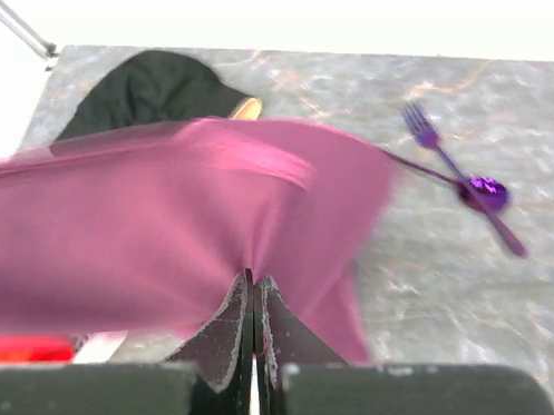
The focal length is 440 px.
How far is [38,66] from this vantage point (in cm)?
81.0

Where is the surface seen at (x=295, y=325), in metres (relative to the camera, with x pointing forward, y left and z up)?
(0.098, -0.004, -0.027)

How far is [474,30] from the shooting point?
1.749 feet

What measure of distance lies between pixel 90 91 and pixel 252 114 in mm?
274

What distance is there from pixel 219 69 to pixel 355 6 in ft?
0.71

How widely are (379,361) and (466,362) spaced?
0.08 metres

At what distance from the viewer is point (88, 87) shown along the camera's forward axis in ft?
2.36

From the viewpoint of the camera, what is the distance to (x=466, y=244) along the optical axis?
0.47m

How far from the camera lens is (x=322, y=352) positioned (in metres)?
0.08

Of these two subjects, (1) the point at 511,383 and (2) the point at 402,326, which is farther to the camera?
(2) the point at 402,326

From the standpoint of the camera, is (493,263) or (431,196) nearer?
(493,263)

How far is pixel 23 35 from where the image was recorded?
29.93 inches

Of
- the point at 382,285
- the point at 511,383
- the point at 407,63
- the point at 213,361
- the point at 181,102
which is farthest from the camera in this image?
the point at 181,102

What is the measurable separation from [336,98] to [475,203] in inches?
8.67

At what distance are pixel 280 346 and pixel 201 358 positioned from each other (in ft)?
0.05

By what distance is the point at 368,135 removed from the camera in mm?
551

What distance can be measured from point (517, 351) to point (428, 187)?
0.19 metres

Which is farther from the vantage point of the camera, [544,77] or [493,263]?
[544,77]

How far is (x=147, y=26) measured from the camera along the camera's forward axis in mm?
688

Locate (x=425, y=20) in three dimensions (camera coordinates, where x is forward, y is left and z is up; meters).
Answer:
(0.538, -0.179, 0.226)

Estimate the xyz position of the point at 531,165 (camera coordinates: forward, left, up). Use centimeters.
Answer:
(48.7, -27.9, 4.6)

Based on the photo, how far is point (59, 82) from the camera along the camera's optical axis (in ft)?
2.44

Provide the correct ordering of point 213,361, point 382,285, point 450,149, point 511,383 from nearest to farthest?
point 511,383 < point 213,361 < point 382,285 < point 450,149
